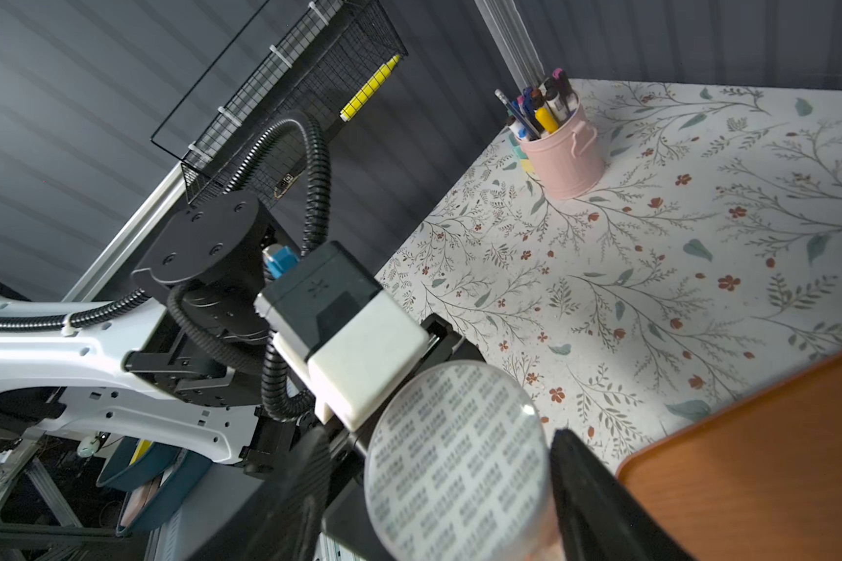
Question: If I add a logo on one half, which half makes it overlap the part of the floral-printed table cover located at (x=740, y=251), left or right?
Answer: right

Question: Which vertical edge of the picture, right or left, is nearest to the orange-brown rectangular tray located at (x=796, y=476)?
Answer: right

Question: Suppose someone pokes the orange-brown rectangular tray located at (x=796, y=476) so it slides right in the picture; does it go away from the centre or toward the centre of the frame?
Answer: away from the centre

